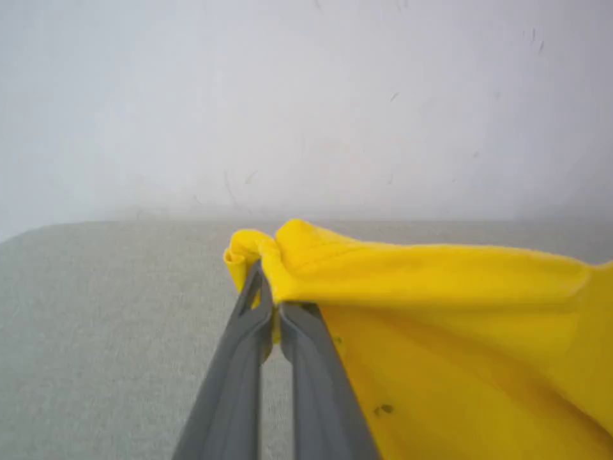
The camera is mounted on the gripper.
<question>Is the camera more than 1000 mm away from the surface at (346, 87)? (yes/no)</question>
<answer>No.</answer>
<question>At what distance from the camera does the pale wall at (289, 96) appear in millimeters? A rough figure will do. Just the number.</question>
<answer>429</answer>
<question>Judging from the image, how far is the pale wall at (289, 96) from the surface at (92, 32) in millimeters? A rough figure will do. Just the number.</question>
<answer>257</answer>
